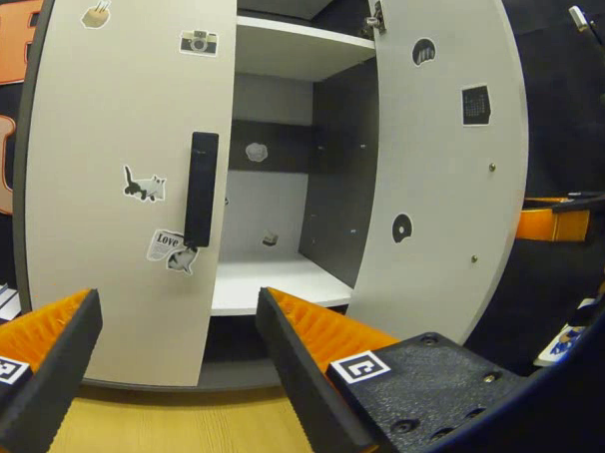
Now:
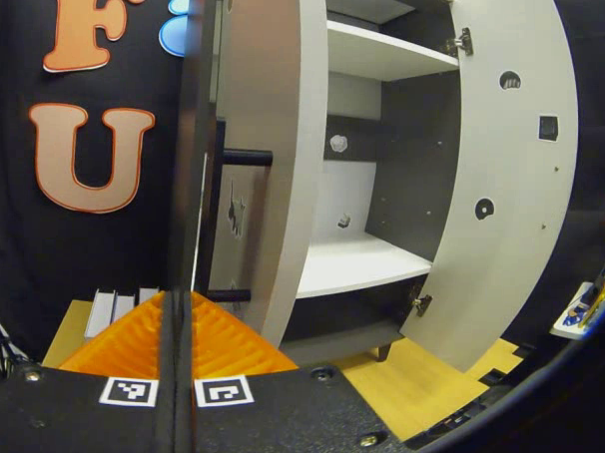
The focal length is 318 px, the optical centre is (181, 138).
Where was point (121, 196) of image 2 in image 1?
hidden
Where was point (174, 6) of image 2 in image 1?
hidden
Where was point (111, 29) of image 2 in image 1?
hidden
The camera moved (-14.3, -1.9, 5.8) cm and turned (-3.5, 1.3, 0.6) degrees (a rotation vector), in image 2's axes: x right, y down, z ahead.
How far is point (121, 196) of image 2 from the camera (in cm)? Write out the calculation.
Match in image 1: hidden, so can't triangulate
Depth by eye ≈ 44.9 cm
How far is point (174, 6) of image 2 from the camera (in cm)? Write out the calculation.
Match in image 1: hidden, so can't triangulate
Depth by eye ≈ 44.0 cm
